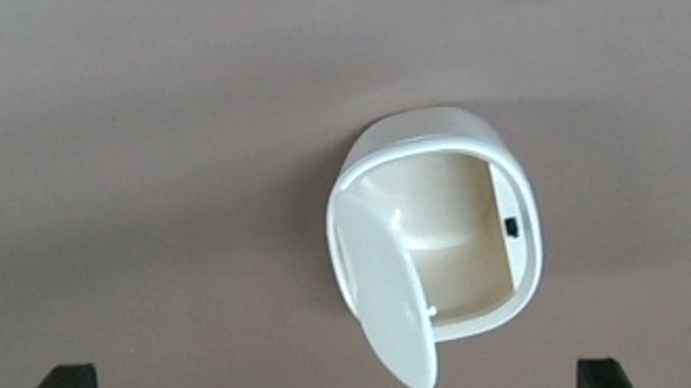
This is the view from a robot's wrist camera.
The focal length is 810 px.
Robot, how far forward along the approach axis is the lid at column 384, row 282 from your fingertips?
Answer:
34.7 cm
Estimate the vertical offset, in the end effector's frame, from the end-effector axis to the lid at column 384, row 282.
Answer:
12.4 cm down
